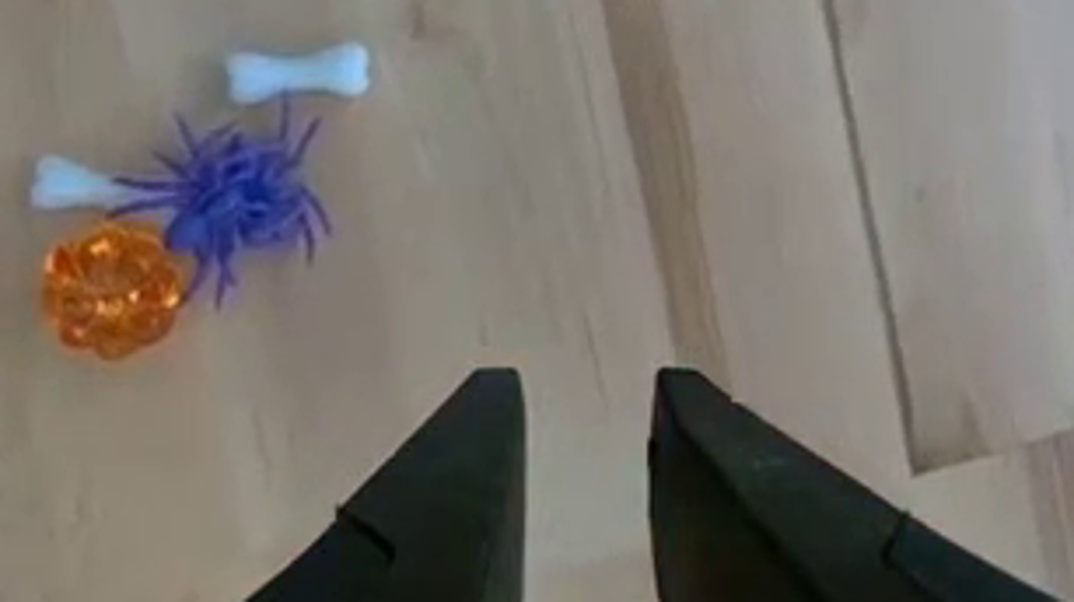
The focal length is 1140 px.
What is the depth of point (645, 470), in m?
0.22
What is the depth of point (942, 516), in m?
0.23
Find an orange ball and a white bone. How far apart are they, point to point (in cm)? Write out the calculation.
Orange ball: pixel (113, 278), depth ≈ 19.3 cm
White bone: pixel (334, 71), depth ≈ 20.3 cm
Offset in the image plane ≈ 5.1 cm
Depth offset = 20.3 - 19.3 = 1.0 cm
Straight-line distance = √(offset in the image plane² + depth offset²) = √(5.1² + 1.0²) = 5.2 cm
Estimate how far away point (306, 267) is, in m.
0.21
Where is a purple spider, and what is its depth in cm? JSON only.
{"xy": [239, 197], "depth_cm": 19.8}
